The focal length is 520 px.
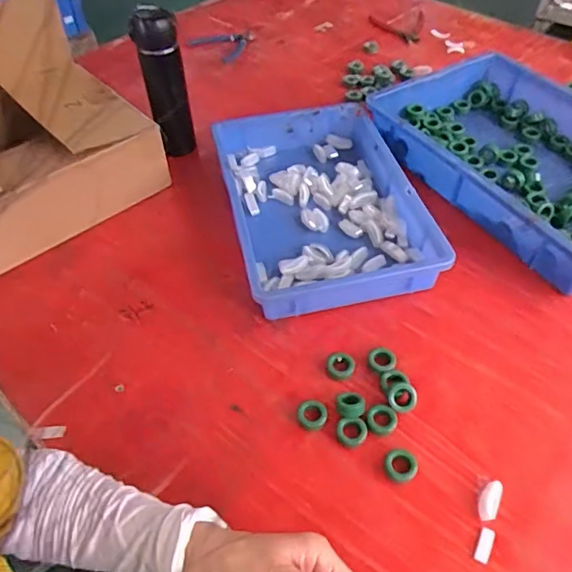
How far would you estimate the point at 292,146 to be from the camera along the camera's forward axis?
2.759ft

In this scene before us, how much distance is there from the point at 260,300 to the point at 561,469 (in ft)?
1.134

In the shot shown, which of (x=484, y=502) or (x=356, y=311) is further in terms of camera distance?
(x=356, y=311)

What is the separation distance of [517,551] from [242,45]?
99.5 centimetres

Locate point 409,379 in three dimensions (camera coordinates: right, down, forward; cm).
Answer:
(13.3, 10.0, 56.4)

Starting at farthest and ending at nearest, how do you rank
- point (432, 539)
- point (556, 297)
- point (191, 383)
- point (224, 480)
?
point (556, 297) → point (191, 383) → point (224, 480) → point (432, 539)

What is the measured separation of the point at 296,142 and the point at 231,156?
10.7 cm

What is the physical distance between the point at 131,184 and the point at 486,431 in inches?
21.52

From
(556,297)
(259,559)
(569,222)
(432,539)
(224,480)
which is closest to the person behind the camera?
(259,559)

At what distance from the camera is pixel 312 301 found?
60.7cm

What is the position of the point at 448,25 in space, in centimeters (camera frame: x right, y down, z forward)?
(34.3, -55.2, 110.7)

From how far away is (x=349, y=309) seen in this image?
2.089ft

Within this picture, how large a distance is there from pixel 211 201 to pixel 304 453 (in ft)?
1.383

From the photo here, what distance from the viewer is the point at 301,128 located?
0.824 metres

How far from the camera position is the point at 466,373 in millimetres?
581

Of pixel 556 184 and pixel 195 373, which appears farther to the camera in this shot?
pixel 556 184

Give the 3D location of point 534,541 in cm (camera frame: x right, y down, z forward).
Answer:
(22.2, 22.8, 46.7)

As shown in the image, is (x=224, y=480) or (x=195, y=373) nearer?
(x=224, y=480)

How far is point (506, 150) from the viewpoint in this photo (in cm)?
81.0

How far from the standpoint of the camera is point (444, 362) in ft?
1.929

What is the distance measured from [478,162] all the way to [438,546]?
1.870 ft

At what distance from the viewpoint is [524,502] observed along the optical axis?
1.603ft

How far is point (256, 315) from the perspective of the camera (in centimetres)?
63.2
